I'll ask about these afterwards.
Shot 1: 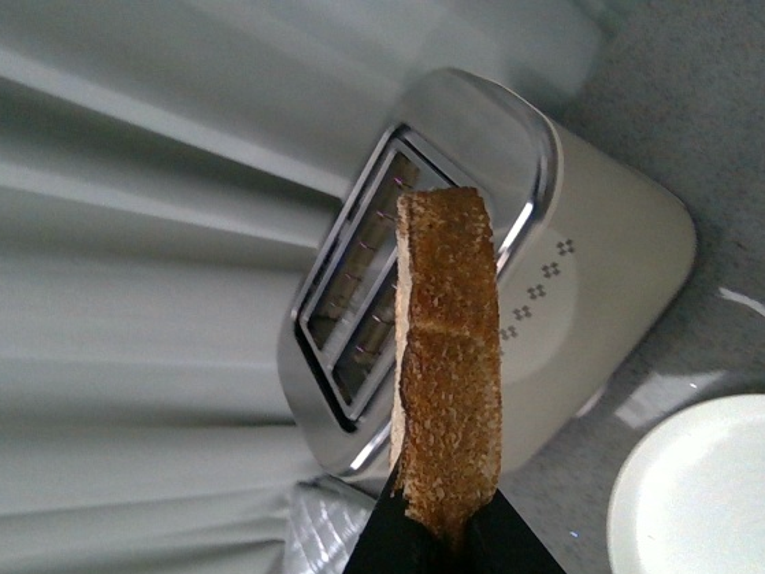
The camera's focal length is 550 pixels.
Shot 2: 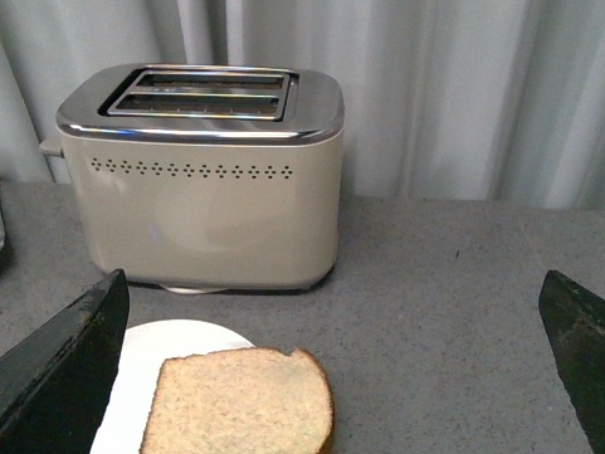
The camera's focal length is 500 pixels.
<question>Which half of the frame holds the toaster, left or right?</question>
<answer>left</answer>
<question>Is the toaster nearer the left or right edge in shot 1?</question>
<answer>right</answer>
